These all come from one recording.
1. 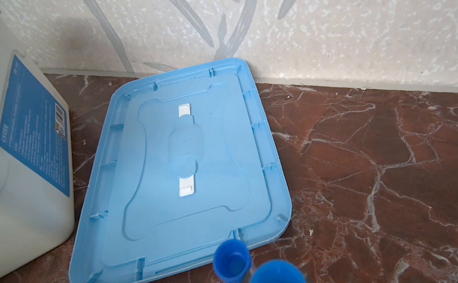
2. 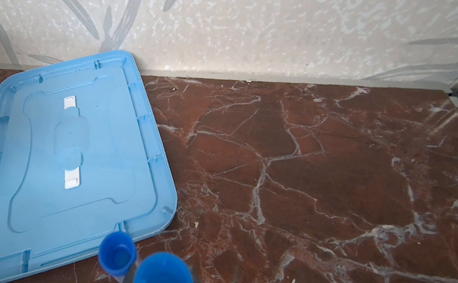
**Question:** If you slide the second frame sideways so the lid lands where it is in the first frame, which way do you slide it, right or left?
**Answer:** Right

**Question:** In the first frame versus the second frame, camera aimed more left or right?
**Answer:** Left

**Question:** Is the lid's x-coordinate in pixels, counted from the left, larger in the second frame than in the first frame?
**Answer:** No

